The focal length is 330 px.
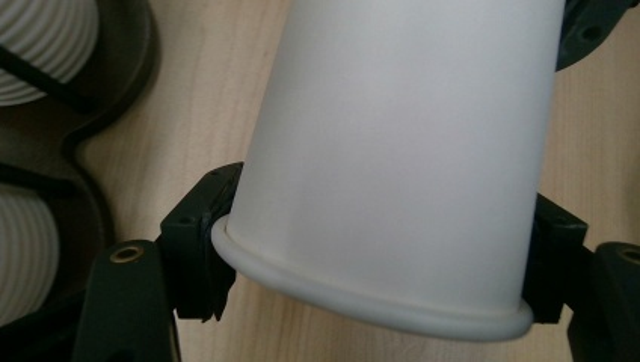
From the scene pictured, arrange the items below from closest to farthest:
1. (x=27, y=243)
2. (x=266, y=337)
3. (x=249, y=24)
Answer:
(x=27, y=243) < (x=266, y=337) < (x=249, y=24)

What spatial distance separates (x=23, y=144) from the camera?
0.138 m

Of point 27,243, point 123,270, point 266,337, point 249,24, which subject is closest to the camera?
point 123,270

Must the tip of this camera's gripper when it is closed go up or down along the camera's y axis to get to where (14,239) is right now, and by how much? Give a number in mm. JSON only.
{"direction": "down", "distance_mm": 18}

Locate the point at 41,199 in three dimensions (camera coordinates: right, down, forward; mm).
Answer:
(-113, 8, 132)

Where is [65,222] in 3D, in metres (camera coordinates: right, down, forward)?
(-0.106, 0.017, 0.135)

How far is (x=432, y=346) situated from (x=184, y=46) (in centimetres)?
19.2

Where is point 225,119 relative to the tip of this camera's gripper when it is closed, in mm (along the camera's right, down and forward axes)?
(-56, -32, 50)

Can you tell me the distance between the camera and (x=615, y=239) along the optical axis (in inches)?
6.89

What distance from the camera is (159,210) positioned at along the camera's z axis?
0.494ft

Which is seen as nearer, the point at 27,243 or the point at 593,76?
the point at 27,243

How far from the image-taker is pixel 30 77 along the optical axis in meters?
0.113

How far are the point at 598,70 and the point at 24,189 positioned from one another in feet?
0.966

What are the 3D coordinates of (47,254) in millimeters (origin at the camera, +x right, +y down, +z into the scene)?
(-105, 28, 125)

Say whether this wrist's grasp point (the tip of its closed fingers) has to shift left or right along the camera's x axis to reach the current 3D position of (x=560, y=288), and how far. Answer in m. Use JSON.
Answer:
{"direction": "right", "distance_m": 0.038}

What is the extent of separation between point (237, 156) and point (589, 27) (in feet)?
0.441

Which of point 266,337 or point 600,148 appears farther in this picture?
point 600,148

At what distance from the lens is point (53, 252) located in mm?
129

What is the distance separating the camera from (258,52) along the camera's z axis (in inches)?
6.69

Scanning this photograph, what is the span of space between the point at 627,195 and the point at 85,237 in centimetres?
27.2

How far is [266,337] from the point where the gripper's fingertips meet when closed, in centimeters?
8.4

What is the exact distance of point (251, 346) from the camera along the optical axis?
0.145 metres

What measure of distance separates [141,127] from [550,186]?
0.213 metres

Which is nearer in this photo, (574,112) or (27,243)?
(27,243)

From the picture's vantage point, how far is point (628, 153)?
7.29 inches

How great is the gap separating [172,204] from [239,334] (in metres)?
0.066

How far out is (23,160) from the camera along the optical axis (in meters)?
0.137
